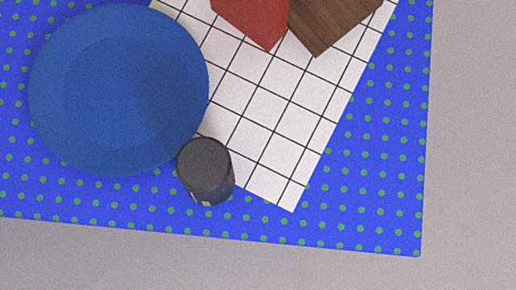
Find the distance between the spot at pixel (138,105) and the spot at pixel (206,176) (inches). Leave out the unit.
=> 7.7
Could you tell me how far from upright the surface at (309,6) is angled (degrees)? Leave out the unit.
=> 90
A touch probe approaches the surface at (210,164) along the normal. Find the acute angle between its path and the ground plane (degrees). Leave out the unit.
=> 90
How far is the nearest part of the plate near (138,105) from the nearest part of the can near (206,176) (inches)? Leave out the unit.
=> 0.8
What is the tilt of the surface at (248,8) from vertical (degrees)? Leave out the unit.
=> 0
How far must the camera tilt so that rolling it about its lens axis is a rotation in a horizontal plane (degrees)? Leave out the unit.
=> 13
